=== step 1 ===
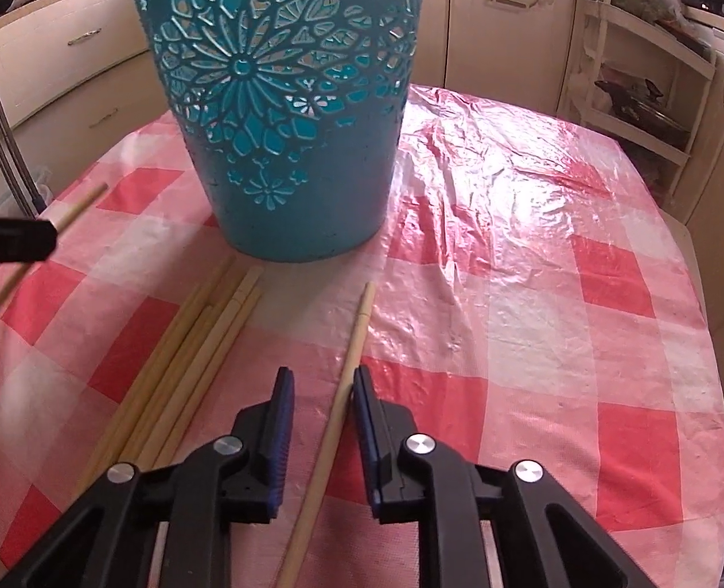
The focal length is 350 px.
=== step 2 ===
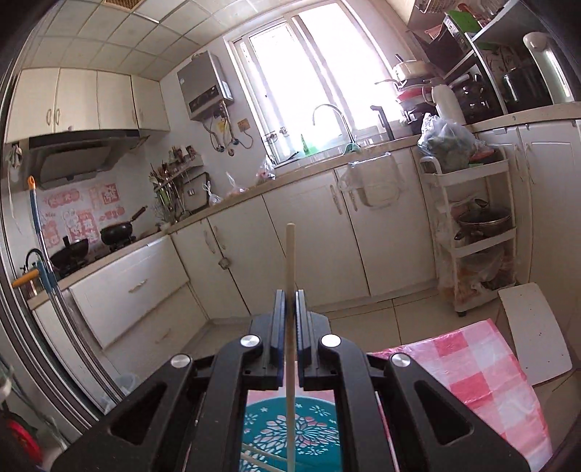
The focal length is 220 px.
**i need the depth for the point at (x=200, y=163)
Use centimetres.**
163.3 cm

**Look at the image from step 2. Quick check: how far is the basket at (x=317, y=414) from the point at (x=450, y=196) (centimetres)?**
97.8 cm

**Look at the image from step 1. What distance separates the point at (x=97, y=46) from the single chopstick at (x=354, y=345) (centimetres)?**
133.0 cm

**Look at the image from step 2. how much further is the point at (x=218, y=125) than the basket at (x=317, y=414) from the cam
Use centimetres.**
136.1 cm

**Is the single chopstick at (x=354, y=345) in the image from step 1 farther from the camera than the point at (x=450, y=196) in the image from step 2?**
no

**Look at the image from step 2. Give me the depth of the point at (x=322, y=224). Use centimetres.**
102.6 cm

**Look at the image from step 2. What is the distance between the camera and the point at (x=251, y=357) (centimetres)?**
7.4 cm

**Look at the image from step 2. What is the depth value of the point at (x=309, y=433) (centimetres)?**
13.9 cm

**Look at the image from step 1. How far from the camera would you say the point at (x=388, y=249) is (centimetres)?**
17.7 cm

